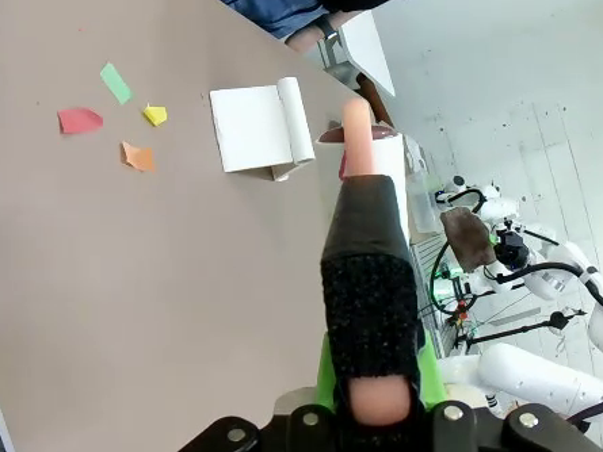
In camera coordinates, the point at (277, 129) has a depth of 59.0 centimetres.
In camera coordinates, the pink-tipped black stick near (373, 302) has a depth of 10.2 centimetres.
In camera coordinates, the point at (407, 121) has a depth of 405.6 centimetres.
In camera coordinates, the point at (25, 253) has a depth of 30.3 centimetres.
